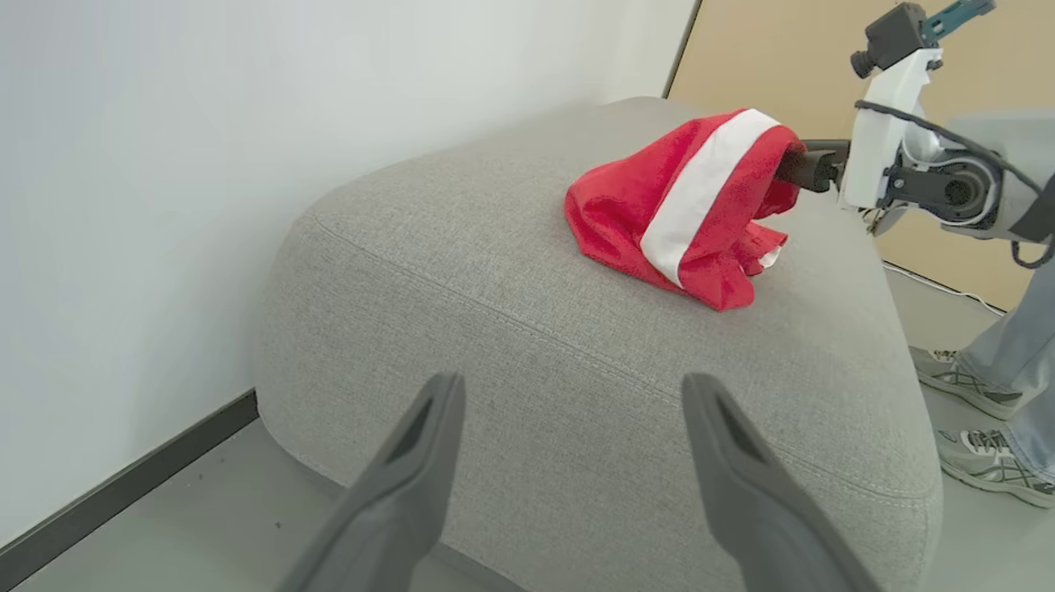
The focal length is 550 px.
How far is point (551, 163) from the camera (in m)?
0.554
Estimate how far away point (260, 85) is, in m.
0.450
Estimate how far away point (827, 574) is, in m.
0.070
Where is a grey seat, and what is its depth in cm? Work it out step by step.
Pixel: (586, 418)
Opposite edges: (332, 191), (935, 542)
Size in the image = √((935 - 332)² + (542 - 191)²) = 698 px
Actual size ≈ 50.9 cm
Depth = focal length · actual size / size in the image = 550 · 50.9 / 698 = 40.1 cm
